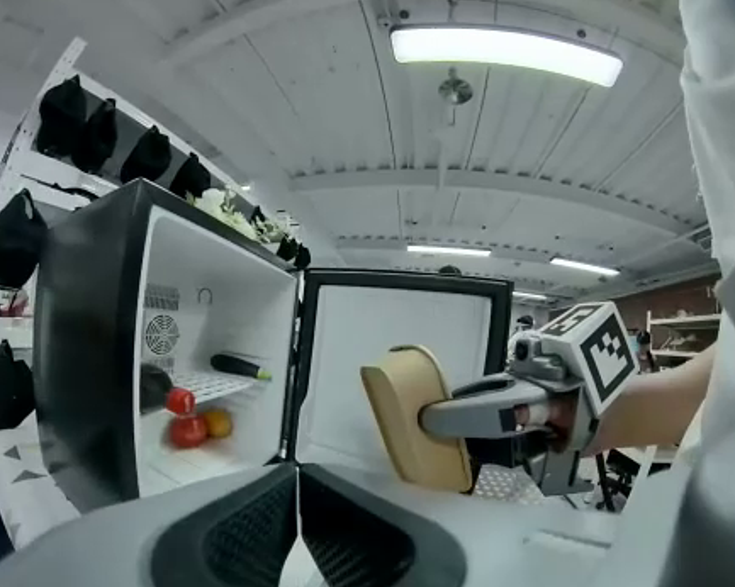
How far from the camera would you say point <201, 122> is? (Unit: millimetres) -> I'd say 1706 mm.
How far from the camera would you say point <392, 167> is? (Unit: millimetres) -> I'd say 2845 mm.
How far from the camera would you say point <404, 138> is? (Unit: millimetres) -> I'd say 2367 mm.
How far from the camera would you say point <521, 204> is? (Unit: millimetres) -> I'd say 3188 mm.
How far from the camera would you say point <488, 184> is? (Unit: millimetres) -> I'd say 2729 mm.
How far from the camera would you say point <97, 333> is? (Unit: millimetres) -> I'd say 165 mm.
